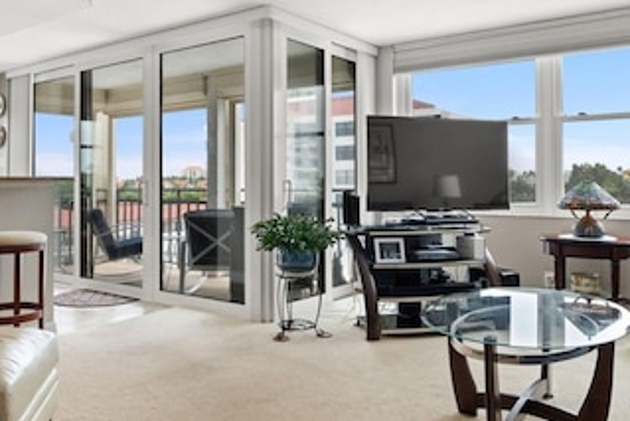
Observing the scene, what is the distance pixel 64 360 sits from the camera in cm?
325

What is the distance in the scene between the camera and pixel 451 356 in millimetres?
2608

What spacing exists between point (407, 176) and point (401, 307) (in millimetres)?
955

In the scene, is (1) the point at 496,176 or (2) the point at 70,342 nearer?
(2) the point at 70,342

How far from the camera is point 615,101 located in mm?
4720

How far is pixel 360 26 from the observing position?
4.88 m

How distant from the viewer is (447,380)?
3101 millimetres

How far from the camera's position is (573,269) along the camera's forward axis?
4.73m

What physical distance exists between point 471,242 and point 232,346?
1855mm

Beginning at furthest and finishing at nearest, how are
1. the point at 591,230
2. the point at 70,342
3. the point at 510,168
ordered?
1. the point at 510,168
2. the point at 591,230
3. the point at 70,342

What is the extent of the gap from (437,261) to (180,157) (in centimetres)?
233

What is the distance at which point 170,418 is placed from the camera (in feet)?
8.27

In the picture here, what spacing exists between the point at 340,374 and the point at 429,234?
143cm

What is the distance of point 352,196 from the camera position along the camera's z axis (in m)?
4.33

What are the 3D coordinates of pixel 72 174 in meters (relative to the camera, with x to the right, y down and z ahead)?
(-2.51, -0.37, 5.79)

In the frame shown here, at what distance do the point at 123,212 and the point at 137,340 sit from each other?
2.00 meters

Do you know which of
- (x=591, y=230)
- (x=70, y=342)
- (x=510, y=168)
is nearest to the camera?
(x=70, y=342)

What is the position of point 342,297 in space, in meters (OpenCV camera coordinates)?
(0.23, 0.78, 5.28)

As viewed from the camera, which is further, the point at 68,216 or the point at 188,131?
the point at 68,216

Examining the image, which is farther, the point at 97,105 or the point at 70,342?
the point at 97,105

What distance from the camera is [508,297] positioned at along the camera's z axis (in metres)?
2.93

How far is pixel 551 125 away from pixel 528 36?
0.75m

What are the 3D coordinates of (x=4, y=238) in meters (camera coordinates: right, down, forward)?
(-1.89, 0.17, 3.39)
